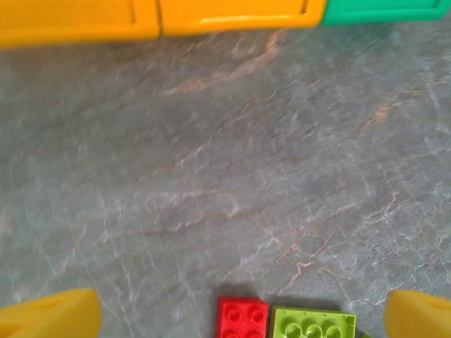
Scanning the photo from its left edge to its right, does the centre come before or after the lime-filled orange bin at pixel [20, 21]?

After

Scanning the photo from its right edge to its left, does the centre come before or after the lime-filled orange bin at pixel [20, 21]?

Before

